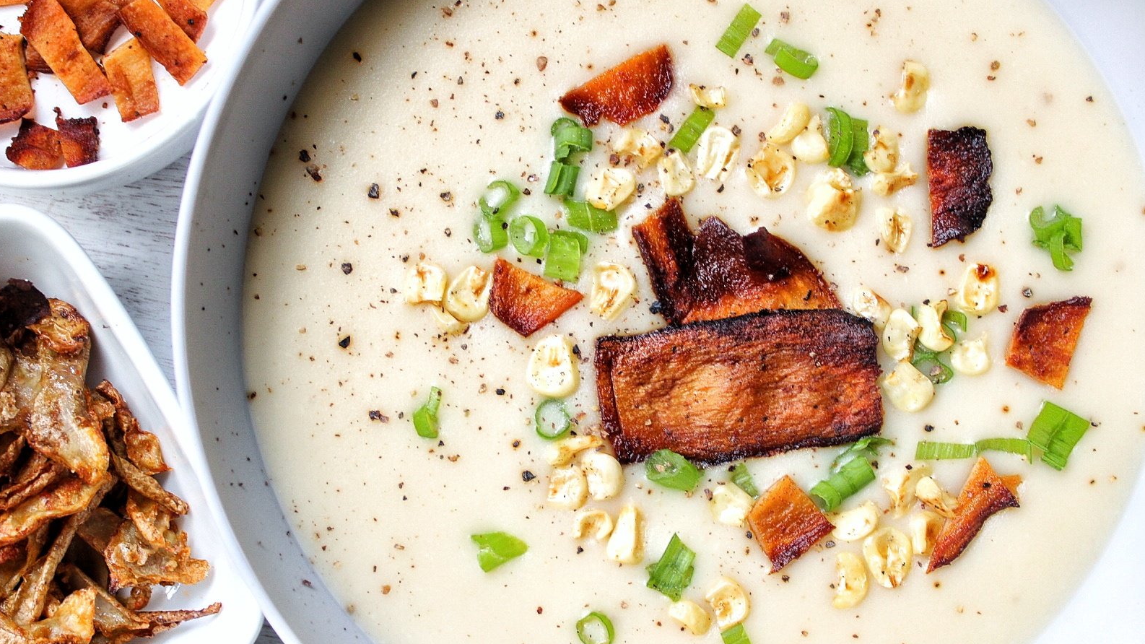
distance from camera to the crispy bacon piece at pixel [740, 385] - 243mm
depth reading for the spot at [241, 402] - 249mm
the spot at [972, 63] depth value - 242mm
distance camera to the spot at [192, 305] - 236mm
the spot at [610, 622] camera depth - 248mm
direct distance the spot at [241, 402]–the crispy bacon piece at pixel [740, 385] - 91mm
